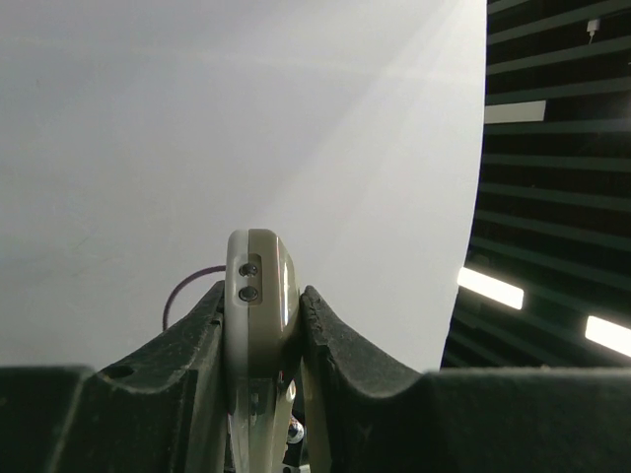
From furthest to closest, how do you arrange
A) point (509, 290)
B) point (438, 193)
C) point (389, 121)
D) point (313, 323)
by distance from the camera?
point (509, 290), point (438, 193), point (389, 121), point (313, 323)

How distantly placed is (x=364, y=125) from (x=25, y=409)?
2.646 ft

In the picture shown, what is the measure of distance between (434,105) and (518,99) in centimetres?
181.1

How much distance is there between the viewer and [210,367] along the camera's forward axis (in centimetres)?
9.4

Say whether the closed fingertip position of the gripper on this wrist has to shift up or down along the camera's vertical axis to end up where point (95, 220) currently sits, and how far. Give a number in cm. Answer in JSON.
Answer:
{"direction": "up", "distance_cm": 4.5}

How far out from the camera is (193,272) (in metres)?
0.73

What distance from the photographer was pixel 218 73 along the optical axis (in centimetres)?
68.8

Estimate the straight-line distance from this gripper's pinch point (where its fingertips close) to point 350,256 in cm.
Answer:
70.2

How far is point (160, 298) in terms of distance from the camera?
721 millimetres

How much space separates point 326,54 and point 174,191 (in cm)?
35.6

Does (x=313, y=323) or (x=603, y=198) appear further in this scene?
(x=603, y=198)

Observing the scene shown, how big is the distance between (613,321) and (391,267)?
1684 mm

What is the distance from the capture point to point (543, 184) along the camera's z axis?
234.6 cm

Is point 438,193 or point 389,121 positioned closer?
point 389,121

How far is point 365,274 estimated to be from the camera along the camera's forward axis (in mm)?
869

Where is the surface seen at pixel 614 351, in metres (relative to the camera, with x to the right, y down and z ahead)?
(1.332, 0.515, 2.026)

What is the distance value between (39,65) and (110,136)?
5.41 inches

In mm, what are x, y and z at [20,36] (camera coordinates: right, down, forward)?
(-424, -288, 570)

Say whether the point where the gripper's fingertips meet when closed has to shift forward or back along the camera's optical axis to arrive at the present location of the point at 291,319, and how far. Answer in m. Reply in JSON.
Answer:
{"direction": "back", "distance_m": 0.037}

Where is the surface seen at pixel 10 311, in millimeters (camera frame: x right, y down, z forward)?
(-487, 121, 629)

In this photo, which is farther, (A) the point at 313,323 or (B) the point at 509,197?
(B) the point at 509,197

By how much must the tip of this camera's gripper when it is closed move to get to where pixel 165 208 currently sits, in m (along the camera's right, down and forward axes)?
(-0.234, -0.066, 0.544)

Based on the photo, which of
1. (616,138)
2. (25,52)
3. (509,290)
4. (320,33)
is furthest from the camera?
(509,290)

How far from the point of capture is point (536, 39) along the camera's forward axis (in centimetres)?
231.6

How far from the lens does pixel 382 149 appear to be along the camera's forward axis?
0.82 metres

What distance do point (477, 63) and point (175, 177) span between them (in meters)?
0.63

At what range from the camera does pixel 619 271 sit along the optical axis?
2055 millimetres
